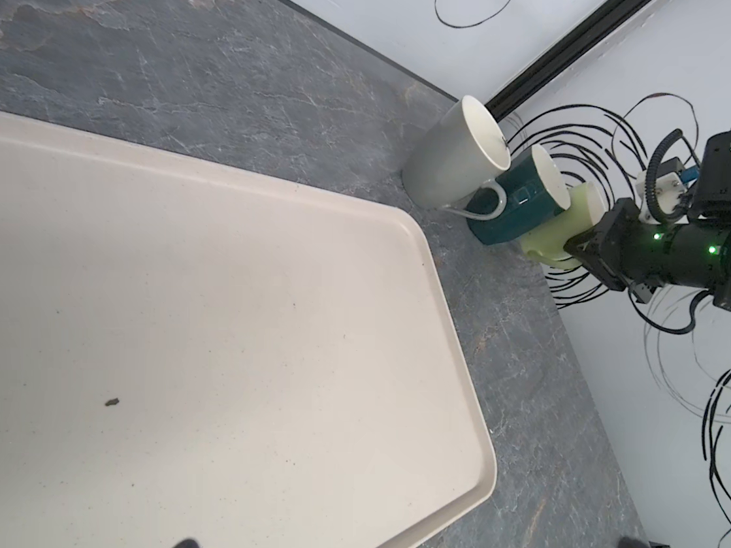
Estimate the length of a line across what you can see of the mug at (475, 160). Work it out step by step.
Real size ≈ 10.6 cm
Opposite edges: (429, 207), (502, 134)
Size in the image = √((502 − 429)² + (207 − 134)²) = 103 px
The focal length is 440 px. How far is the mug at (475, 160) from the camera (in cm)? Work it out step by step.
Depth = focal length × real size / size in the image = 440 × 10.6 / 103 = 45.3 cm
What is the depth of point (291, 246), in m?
0.34
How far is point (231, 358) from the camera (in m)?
0.27
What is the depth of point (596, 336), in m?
0.72
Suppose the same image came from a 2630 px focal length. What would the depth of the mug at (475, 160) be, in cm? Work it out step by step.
Depth = focal length × real size / size in the image = 2630 × 10.6 / 103 = 270.7 cm
